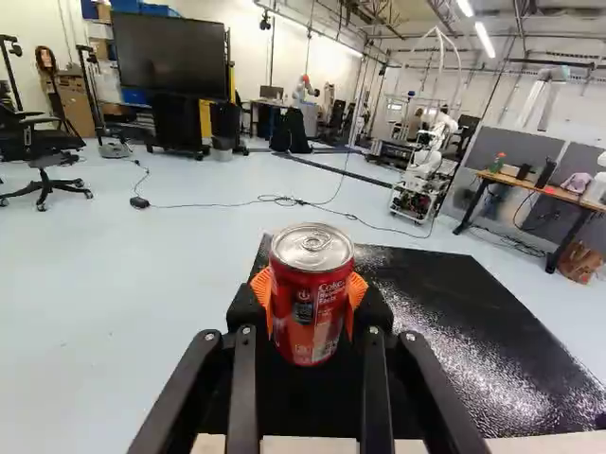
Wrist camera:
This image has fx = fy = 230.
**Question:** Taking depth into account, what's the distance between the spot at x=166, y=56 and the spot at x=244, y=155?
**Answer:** About 6 feet

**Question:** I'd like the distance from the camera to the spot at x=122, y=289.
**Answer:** About 4 feet

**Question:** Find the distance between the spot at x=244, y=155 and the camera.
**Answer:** About 15 feet

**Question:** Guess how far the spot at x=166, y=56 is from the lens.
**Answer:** About 10 feet

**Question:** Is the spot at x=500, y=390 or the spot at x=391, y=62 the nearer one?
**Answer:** The spot at x=500, y=390

